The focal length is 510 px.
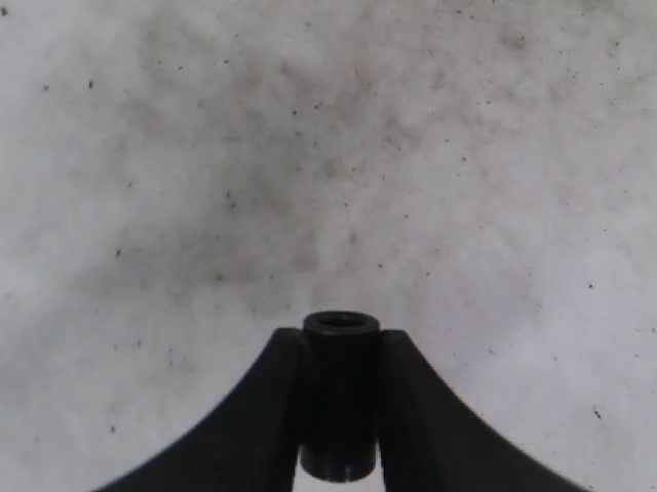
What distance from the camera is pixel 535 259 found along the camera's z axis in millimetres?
173

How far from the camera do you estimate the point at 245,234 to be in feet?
0.504

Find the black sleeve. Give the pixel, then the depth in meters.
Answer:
(340, 395), 0.105 meters

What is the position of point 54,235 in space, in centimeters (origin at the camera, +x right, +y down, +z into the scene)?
(-7.7, 0.3, 14.3)

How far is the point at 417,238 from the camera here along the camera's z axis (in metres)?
0.164

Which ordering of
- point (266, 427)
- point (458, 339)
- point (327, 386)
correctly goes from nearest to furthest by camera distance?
point (266, 427), point (327, 386), point (458, 339)

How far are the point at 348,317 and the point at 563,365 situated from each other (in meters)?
0.097

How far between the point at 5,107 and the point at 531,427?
0.621 ft

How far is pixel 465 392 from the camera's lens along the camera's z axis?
0.168 m

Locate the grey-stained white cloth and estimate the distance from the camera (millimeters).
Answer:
(307,154), 157 millimeters

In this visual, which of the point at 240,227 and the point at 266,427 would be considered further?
the point at 240,227

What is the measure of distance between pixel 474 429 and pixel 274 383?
0.034 m

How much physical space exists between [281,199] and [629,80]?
5.14 inches

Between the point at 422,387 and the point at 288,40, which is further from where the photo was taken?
the point at 288,40

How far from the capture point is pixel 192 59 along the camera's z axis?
0.151m

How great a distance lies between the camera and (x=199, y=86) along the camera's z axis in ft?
0.496

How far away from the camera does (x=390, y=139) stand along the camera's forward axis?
0.534 ft

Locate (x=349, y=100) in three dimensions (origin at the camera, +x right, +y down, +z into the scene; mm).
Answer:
(6, -39, 160)

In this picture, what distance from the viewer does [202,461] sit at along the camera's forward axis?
0.066 m
